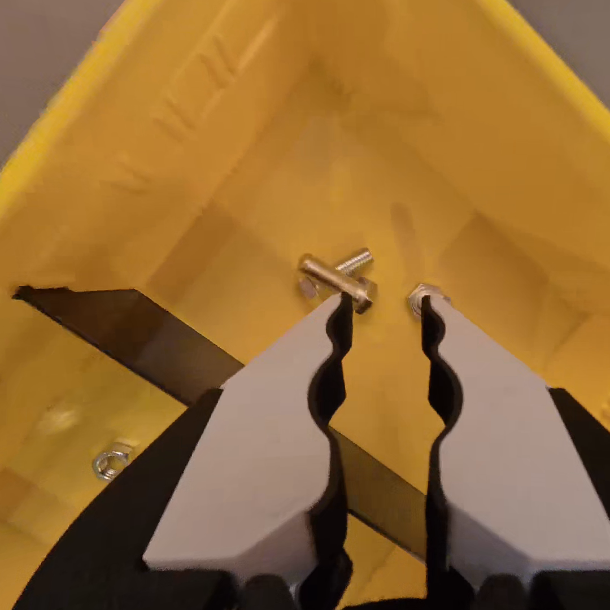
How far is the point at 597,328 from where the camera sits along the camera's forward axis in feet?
0.685

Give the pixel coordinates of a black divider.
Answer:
(175, 346)

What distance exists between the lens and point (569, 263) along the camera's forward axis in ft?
0.631

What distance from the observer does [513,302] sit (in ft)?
0.727

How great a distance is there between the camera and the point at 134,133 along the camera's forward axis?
14.9 centimetres

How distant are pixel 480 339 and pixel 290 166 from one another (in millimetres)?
147

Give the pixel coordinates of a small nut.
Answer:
(418, 296)

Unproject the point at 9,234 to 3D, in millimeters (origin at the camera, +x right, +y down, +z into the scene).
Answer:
(-74, -17, 137)

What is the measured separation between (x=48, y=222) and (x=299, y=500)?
0.379 ft

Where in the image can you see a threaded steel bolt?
(339, 279)

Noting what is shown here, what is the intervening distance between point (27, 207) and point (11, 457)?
15.8 cm

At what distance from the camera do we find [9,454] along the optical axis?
237mm

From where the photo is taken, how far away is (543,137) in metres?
0.138

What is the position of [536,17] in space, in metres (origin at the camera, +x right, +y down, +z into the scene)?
(0.113, -0.137, 0.213)

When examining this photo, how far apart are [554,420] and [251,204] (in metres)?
0.176

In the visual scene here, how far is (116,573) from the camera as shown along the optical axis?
64 mm

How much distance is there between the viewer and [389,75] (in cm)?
17.8
